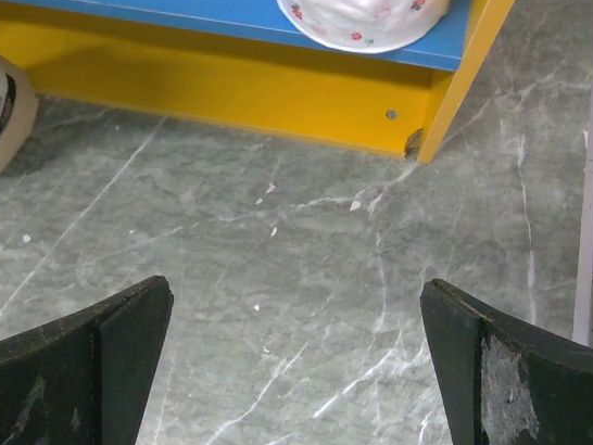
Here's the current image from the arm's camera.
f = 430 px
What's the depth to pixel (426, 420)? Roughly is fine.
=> Close to 32 cm.
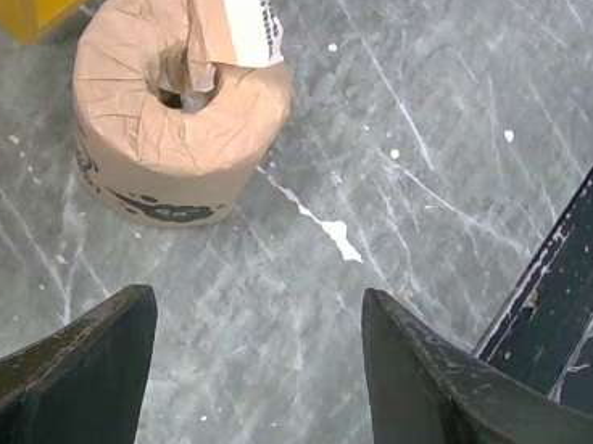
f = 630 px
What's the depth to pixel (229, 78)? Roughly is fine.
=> Close to 32 cm.
